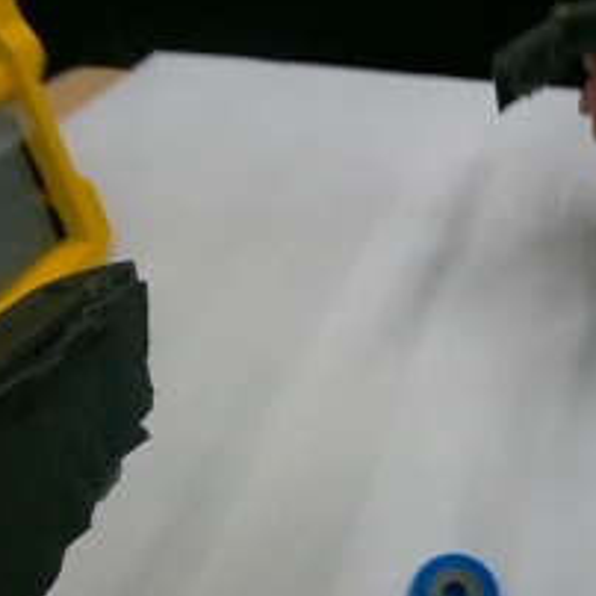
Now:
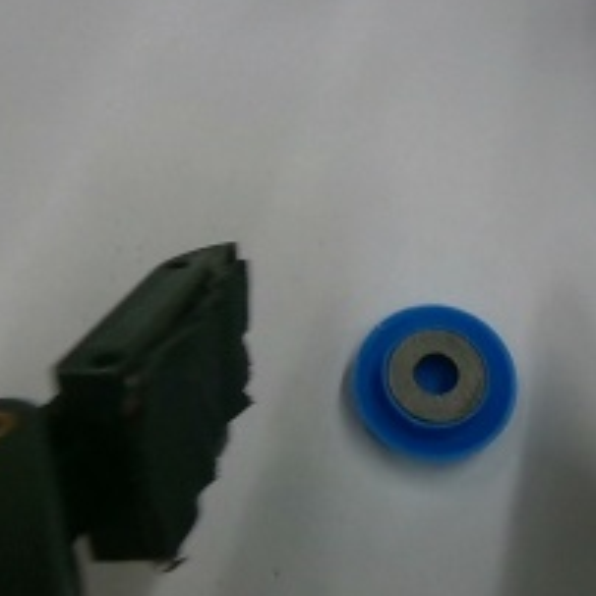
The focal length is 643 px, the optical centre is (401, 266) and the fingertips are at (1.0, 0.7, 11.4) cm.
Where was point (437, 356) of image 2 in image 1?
[456, 584]
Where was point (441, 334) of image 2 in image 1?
[459, 571]
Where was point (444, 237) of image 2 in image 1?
[465, 511]
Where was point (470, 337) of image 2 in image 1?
[475, 573]
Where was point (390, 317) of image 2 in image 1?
[431, 559]
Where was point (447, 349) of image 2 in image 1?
[461, 580]
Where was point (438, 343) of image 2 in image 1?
[457, 576]
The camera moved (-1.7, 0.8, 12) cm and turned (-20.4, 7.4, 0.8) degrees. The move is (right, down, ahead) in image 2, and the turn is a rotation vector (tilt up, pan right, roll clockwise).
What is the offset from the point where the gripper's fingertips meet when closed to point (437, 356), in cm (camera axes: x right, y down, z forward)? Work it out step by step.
Match in image 1: (456, 584)
Lens distortion: small
With the camera's turn undone = (456, 584) rotated by (20.4, -7.4, -0.8) degrees = (373, 332)
Parallax in x = 373 - 437 = -64 px
Pixels from centre = 373 - 401 = -28 px
Depth = (focal length * move right - pixels from centre * move ahead) / parallax = (643 * (-1.7) - (-28) * 12) / (-64) = (-1093.1 - (-336)) / (-64) = -757.1 / (-64) = 11.8 cm
Right of the camera = (x - centre x) * depth / focal length = (437 - 401) * 11.8 / 643 = 0.7 cm
Down from the camera = (y - centre y) * depth / focal length = (356 - 266) * 11.8 / 643 = 1.7 cm
Offset = (right, down, depth) - fingertips = (0.7, 1.7, 11.8) - (1.0, 0.7, 11.4) = (-0.3, 1.0, 0.4) cm
Between the fingers? maybe
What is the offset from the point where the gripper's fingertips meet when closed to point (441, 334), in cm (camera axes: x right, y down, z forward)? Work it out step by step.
Match in image 1: (459, 571)
Lens distortion: small
With the camera's turn undone = (459, 571) rotated by (20.4, -7.4, -0.8) degrees = (376, 321)
Parallax in x = 376 - 441 = -65 px
Pixels from centre = 376 - 401 = -25 px
Depth = (focal length * move right - pixels from centre * move ahead) / parallax = (643 * (-1.7) - (-25) * 12) / (-65) = (-1093.1 - (-300)) / (-65) = -793.1 / (-65) = 12.2 cm
Right of the camera = (x - centre x) * depth / focal length = (441 - 401) * 12.2 / 643 = 0.8 cm
Down from the camera = (y - centre y) * depth / focal length = (334 - 266) * 12.2 / 643 = 1.3 cm
Offset = (right, down, depth) - fingertips = (0.8, 1.3, 12.2) - (1.0, 0.7, 11.4) = (-0.2, 0.6, 0.8) cm
Between the fingers? maybe
